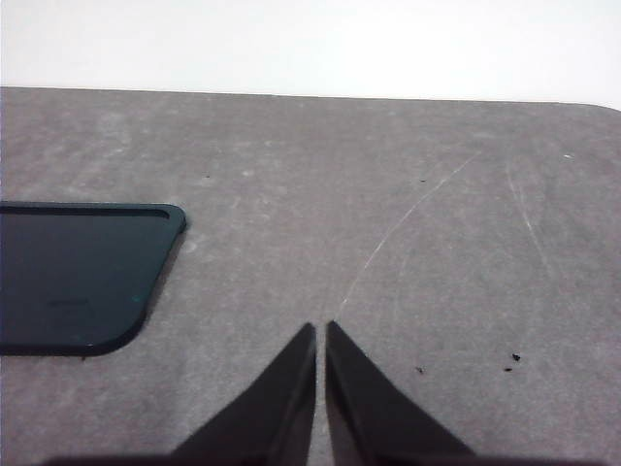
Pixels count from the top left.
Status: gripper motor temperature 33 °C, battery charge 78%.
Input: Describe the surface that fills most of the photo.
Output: It is a flat, mottled grey surface with some pale scratches and small dark specks.
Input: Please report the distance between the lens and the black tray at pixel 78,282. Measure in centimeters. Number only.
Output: 30.3
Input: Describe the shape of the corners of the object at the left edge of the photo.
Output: rounded
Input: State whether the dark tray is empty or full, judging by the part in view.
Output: empty
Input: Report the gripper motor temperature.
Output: 33 °C
